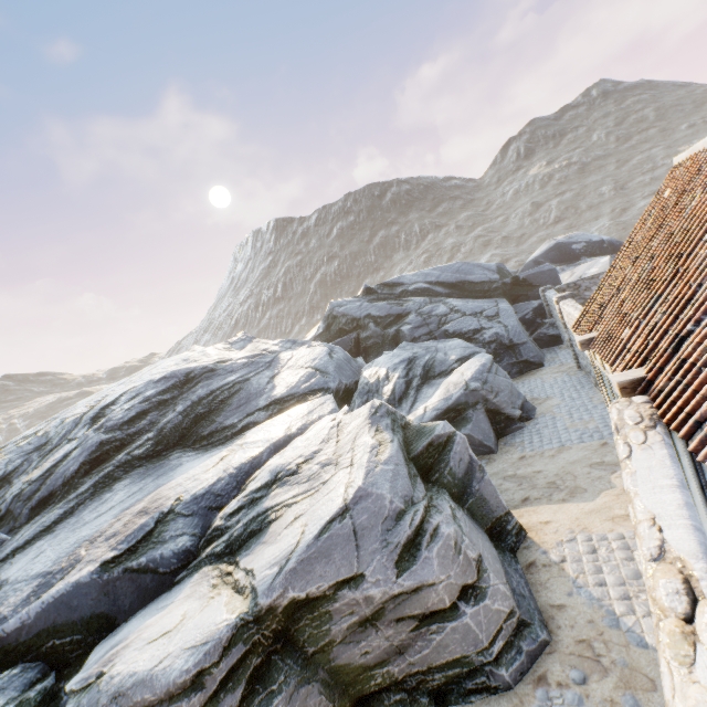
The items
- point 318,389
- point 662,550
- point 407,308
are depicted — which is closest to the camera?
point 662,550

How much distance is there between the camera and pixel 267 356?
17.0 meters

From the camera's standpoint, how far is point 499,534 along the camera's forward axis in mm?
6984

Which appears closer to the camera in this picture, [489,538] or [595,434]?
[489,538]

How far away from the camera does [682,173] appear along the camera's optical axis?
7309 millimetres

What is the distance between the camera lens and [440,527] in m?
4.90

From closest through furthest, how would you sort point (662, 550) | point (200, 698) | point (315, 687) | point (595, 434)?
point (662, 550), point (200, 698), point (315, 687), point (595, 434)

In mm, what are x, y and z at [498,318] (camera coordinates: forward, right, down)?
(18469, 7590, -1818)

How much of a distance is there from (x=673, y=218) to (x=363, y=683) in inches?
363

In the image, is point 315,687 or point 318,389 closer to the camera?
point 315,687

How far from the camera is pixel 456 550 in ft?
15.8

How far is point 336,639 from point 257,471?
455cm

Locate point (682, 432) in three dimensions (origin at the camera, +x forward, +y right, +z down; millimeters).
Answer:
(3541, 3292, 791)

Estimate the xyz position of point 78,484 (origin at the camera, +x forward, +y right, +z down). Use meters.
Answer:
(10.91, -8.48, 4.04)

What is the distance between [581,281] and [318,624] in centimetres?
2080

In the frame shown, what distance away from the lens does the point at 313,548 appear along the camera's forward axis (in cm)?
476

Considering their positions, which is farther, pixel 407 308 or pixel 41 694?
pixel 407 308

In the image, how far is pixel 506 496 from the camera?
860 centimetres

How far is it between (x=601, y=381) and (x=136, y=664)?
9.96m

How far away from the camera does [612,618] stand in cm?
505

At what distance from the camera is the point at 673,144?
212 feet

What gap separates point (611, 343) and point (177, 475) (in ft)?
35.0

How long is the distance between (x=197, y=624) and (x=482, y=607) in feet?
12.6
